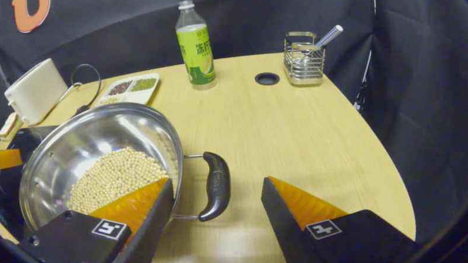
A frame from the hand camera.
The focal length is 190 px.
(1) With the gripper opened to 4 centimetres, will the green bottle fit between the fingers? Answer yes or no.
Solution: no
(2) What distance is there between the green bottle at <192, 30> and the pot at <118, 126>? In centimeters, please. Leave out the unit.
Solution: 24.4
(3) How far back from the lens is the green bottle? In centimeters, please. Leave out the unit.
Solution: 34.2
